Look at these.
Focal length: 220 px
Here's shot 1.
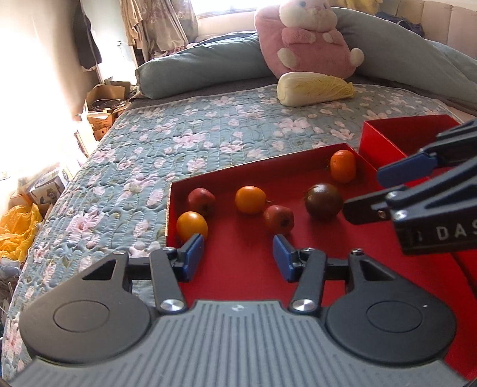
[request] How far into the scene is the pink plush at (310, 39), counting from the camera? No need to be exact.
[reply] 514 millimeters
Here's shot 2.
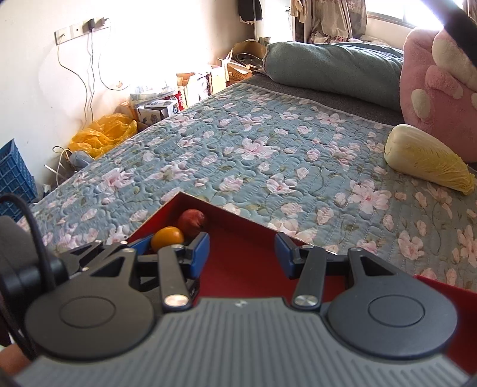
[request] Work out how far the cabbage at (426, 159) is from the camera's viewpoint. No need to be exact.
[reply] 264 millimeters
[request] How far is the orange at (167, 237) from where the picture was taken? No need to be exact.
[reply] 193 millimeters
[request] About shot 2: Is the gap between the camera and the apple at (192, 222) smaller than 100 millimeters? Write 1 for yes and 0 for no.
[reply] 0
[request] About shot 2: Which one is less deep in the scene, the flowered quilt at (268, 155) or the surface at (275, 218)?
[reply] The surface at (275, 218)
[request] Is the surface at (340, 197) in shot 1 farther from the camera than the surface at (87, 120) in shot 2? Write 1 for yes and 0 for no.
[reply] 0
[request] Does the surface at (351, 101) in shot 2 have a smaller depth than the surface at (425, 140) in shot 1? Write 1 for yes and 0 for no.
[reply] 0
